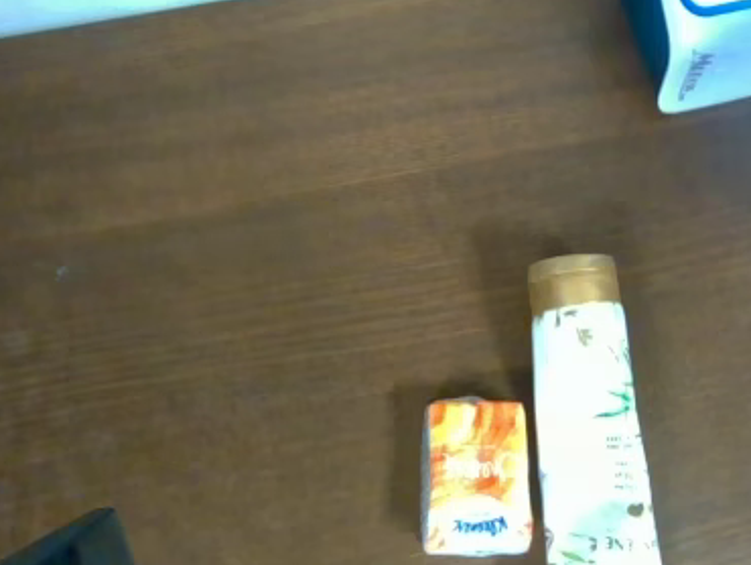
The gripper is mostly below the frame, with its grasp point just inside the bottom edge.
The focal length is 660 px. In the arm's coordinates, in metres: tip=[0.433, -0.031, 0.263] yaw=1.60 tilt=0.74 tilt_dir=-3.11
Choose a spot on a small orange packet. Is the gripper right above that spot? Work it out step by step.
Small orange packet: at (480, 523)
Going straight down, the gripper lands at: (458, 514)
Error right in the picture ≈ 0.011 m
Error up in the picture ≈ -0.004 m
Picture right, in the arm's axes = (cos(yaw), sin(yaw)) = (cos(1.60), sin(1.60)) = (-0.029, 1.000)
Picture up, in the arm's axes = (-sin(yaw), cos(yaw)) = (-1.000, -0.029)
Move = error right · picture right + error up · picture up = 0.011 · (-0.029, 1.000) + (-0.004) · (-1.000, -0.029) = (0.004, 0.011) m
Goal = tip + move = (0.433, -0.031) + (0.004, 0.011) = (0.437, -0.020) m
Distance to move = √(0.004² + 0.011²) = 0.012 m
Lined up (within 0.02 m)? 0.012 < 0.02, so yes
